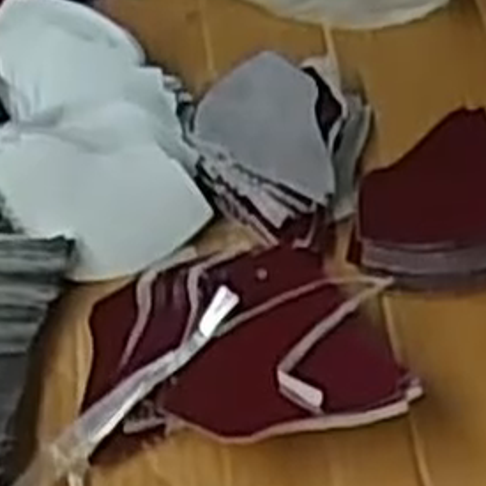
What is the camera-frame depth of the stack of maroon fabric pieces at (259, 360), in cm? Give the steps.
Edges: (83, 403), (401, 362)
True size across the line of sight ≈ 14.5 cm
Size in pixels = √((401 − 83)² + (403 − 362)²) = 321 px
Focal length ≈ 1310 px
Depth = focal length × true size / size in pixels = 1310 × 14.5 / 321 = 59.2 cm
